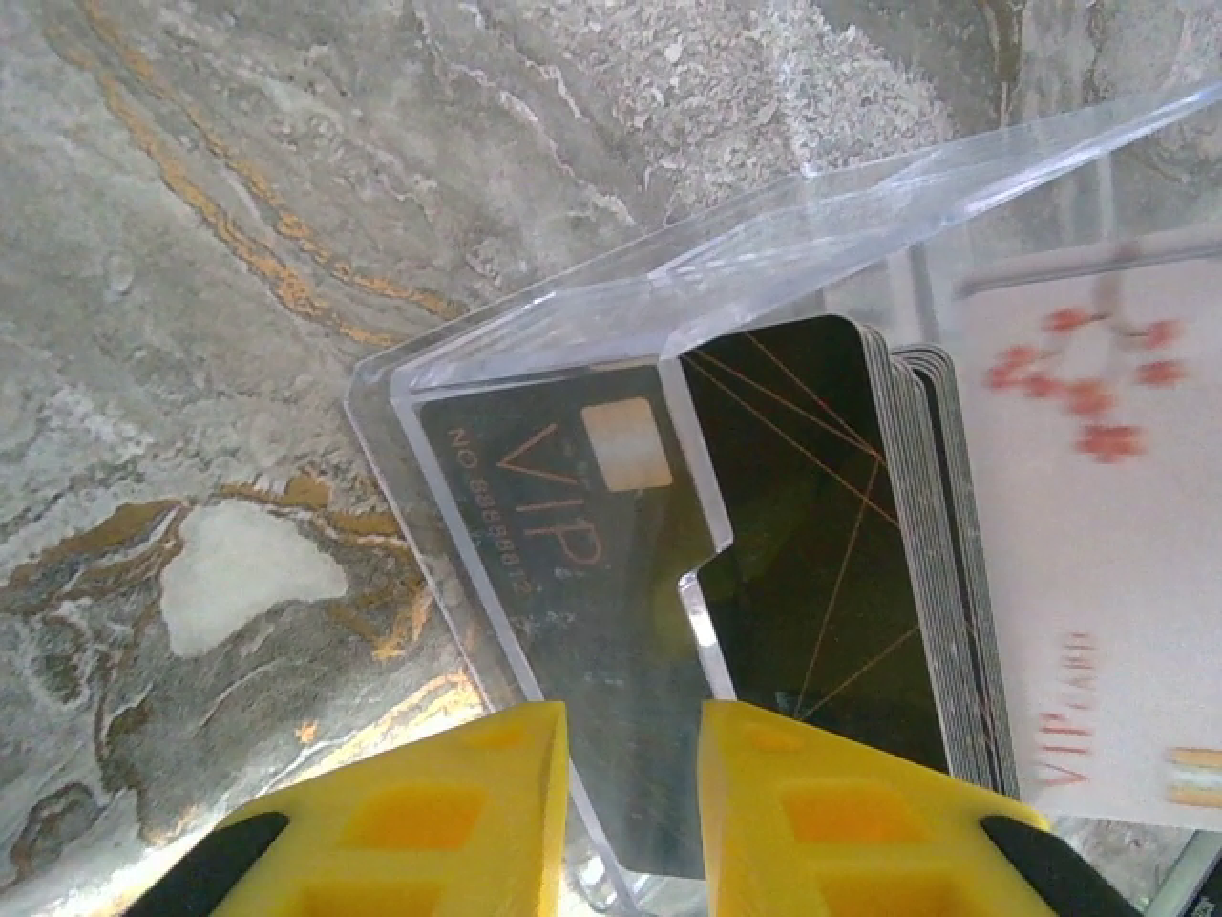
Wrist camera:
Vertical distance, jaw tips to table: 1.3 inches
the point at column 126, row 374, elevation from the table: 0.0 inches
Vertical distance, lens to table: 4.0 inches
